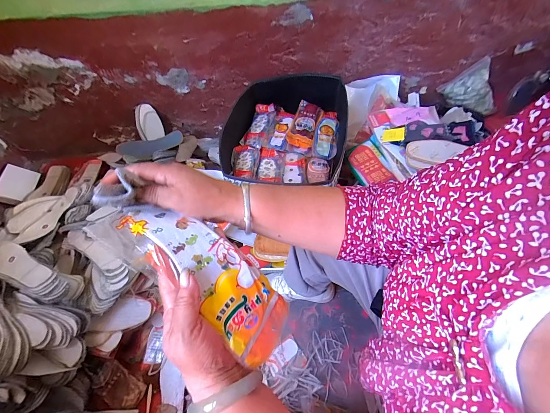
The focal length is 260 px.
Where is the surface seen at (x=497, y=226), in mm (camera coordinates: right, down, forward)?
(163, 15, 192)

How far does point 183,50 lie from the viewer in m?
0.932

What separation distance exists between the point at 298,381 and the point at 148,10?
1171 mm

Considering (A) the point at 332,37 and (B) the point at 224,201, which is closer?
(B) the point at 224,201

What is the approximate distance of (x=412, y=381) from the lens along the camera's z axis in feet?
0.771

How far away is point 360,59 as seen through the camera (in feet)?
3.445

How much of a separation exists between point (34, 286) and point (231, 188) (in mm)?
618

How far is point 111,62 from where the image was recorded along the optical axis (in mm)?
927

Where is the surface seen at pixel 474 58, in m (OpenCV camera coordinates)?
(0.860, -0.638, 1.130)

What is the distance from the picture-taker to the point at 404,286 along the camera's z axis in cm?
28.0

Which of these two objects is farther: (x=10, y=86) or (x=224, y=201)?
(x=10, y=86)

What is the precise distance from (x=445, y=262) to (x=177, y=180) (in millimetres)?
274

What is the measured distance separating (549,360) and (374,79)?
1136 mm

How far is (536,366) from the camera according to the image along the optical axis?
0.164 metres

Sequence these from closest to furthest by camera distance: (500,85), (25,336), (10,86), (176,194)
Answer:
(176,194) → (25,336) → (10,86) → (500,85)

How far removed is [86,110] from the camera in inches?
41.19

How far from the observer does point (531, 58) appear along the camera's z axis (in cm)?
116.5

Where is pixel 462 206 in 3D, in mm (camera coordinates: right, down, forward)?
(159, 0, 223)

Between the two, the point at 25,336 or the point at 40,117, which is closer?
the point at 25,336

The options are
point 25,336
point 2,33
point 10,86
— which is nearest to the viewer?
point 25,336

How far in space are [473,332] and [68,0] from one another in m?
1.201

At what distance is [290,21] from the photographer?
90.4 cm

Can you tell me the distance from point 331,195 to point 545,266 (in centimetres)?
21.2
